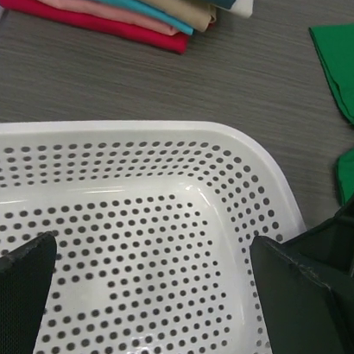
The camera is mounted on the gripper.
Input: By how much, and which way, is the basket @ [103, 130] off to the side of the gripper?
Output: 1.6 inches to the left, roughly.
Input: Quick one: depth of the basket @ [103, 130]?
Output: The depth is 10.0 inches.
